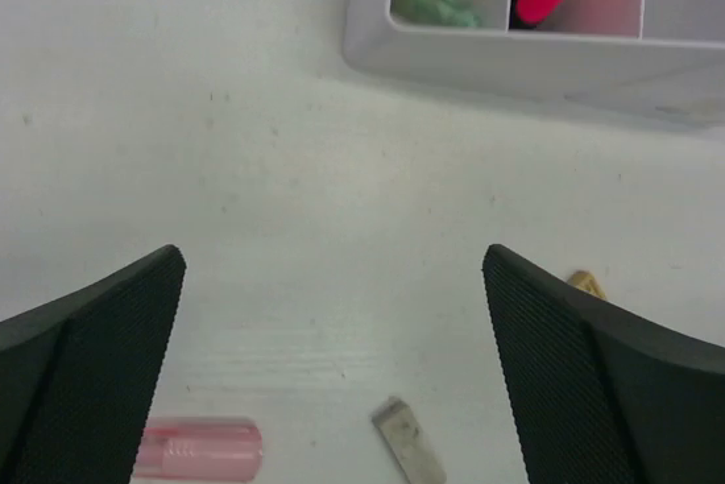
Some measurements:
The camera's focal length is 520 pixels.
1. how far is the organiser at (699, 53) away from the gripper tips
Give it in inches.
7.6 inches
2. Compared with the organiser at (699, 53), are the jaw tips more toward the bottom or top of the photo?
bottom
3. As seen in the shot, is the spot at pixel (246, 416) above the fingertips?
no
